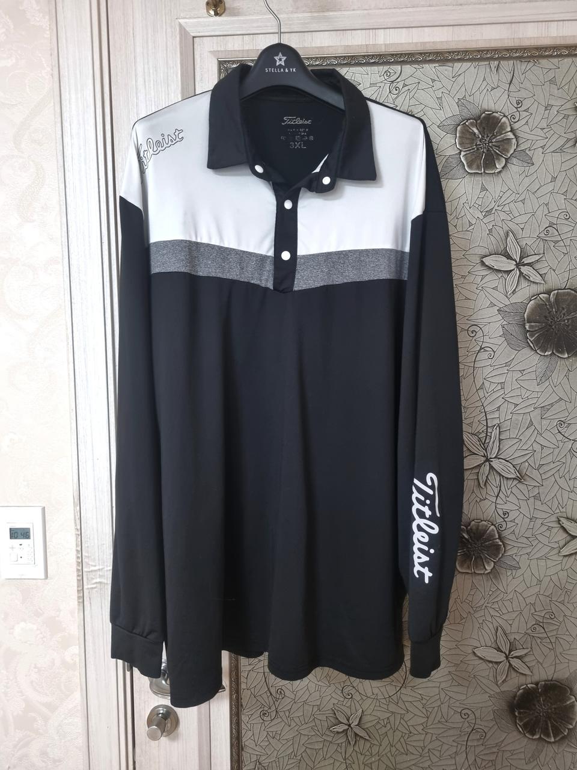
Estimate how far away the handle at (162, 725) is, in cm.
92.0
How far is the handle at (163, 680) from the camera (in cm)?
90.2
